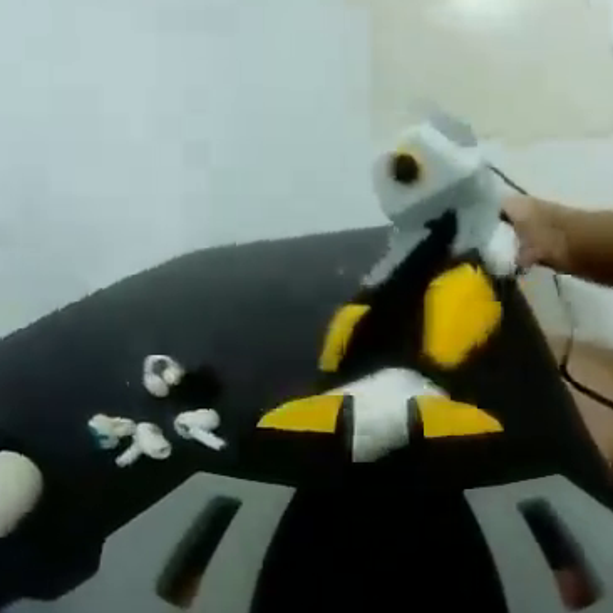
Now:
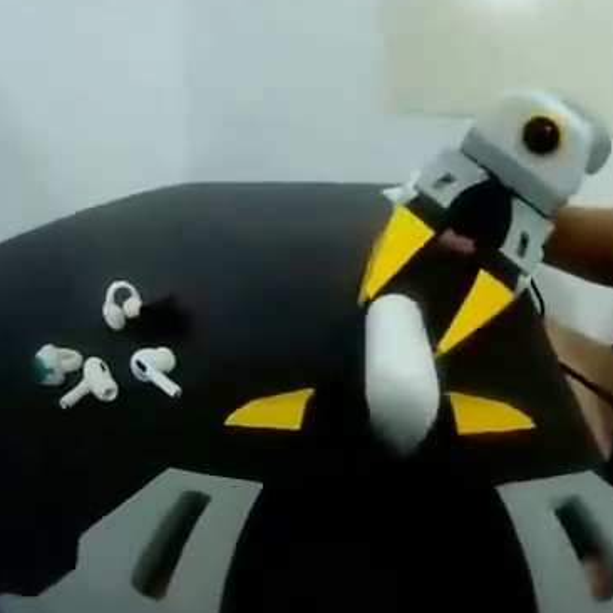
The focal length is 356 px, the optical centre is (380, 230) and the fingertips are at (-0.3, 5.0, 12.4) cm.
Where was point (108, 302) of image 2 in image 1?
[147, 374]
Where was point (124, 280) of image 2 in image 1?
[159, 354]
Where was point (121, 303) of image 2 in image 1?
[160, 374]
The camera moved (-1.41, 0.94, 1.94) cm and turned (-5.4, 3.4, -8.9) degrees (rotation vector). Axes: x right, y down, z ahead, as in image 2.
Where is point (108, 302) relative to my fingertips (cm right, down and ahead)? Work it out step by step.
Same point in image 1: (147, 374)
Lens distortion: too large to triangulate
Estimated depth: about 16.1 cm
Right of the camera: about -16.1 cm
Down from the camera: about 4.2 cm
Offset = (right, down, depth) - fingertips = (-16.1, 4.2, 16.1) - (-0.3, 5.0, 12.4) = (-15.8, -0.8, 3.7) cm
Is that point where the fingertips would close? no
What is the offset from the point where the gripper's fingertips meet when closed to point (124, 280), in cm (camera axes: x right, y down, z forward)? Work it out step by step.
Same point in image 1: (159, 354)
Lens distortion: too large to triangulate
Estimated depth: about 22.8 cm
Right of the camera: about -20.5 cm
Down from the camera: about 4.0 cm
Offset = (right, down, depth) - fingertips = (-20.5, 4.0, 22.8) - (-0.3, 5.0, 12.4) = (-20.2, -1.0, 10.4) cm
Is that point where the fingertips would close? no
